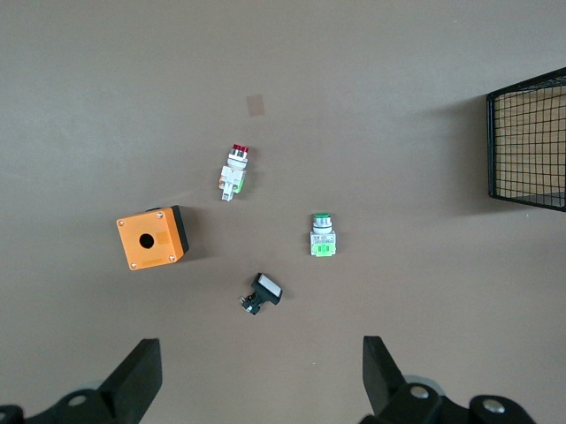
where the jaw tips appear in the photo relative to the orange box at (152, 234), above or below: below
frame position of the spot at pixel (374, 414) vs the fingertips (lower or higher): lower
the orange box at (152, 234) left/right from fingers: left 17.8 cm
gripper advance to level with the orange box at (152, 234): 32.0 cm
